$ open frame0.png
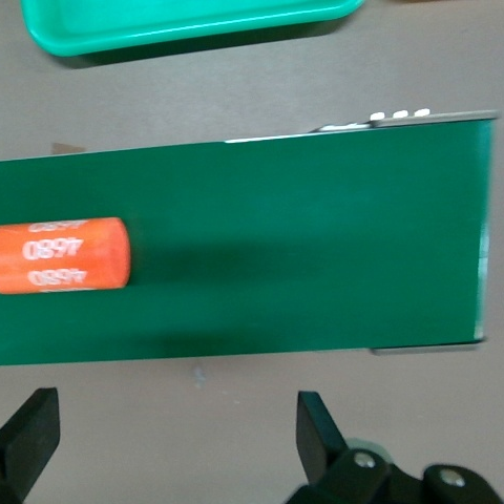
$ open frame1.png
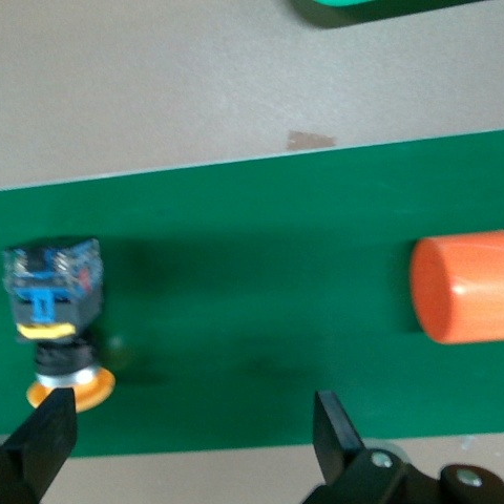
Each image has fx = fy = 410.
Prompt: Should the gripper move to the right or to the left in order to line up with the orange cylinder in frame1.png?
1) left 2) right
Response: 2

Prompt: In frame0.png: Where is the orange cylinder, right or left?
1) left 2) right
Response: 1

